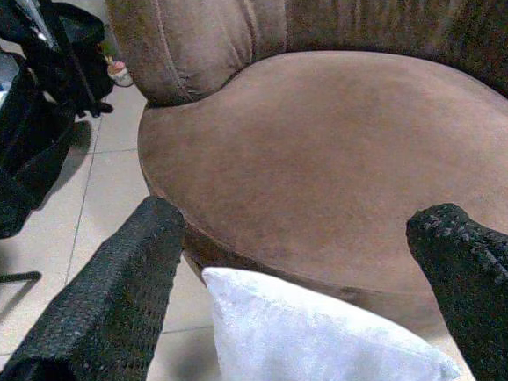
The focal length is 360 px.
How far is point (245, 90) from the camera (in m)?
0.64
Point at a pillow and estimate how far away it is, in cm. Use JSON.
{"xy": [314, 360], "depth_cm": 37.8}
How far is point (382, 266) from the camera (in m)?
0.45
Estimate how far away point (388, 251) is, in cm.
45.2
